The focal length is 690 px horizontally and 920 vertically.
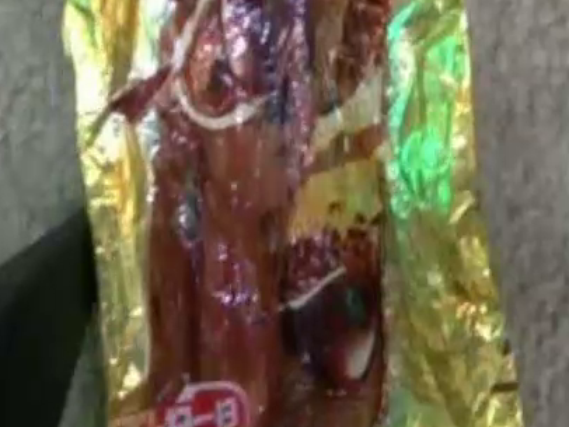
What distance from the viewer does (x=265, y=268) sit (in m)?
0.12

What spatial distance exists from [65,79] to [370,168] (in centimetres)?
5.3

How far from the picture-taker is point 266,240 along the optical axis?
11.5 centimetres

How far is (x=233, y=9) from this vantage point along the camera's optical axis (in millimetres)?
116

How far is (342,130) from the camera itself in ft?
0.38

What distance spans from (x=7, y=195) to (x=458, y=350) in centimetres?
7.7

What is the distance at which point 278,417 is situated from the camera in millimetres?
114

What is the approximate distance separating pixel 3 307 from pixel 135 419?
0.03m

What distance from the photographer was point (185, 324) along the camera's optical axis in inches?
4.52

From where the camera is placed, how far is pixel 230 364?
114 mm

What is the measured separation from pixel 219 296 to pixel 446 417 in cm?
4.0

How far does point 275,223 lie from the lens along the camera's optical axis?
115 millimetres

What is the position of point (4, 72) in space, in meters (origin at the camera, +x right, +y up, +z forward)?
(-0.046, 0.018, 0.115)

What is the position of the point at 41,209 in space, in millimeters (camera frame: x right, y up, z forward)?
(-40, 1, 116)

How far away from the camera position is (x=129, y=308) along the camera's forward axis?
11.5 cm

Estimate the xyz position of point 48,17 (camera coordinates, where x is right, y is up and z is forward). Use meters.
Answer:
(-0.040, 0.025, 0.117)
